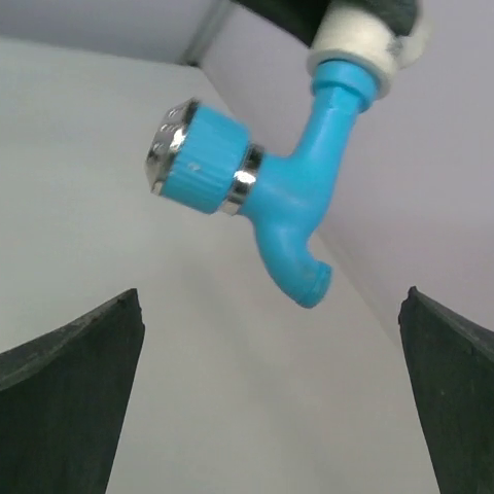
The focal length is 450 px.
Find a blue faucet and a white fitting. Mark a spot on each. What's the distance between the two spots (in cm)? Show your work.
Blue faucet: pixel (210, 170), depth ≈ 15.0 cm
White fitting: pixel (355, 38), depth ≈ 16.9 cm
Difference in the image plane ≈ 7.5 cm
Depth difference = 16.9 − 15.0 = 1.9 cm
Total distance = √(difference in the image plane² + depth difference²) = √(7.5² + 1.9²) = 7.7 cm
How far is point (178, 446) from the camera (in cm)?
42.3
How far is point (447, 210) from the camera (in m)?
0.69
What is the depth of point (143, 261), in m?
0.52
